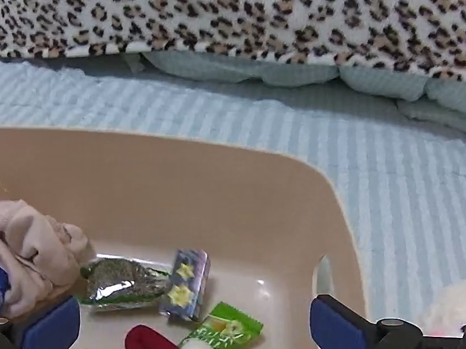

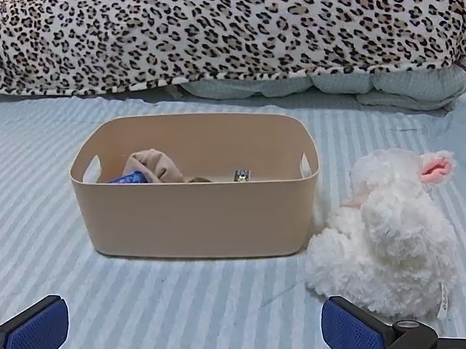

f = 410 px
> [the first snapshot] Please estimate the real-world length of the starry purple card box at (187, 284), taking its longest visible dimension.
56 millimetres
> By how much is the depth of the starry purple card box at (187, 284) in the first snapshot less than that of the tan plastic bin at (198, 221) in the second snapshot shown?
163 millimetres
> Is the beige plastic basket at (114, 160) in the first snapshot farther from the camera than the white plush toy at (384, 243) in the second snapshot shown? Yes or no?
no
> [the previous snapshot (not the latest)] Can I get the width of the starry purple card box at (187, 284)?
27 millimetres
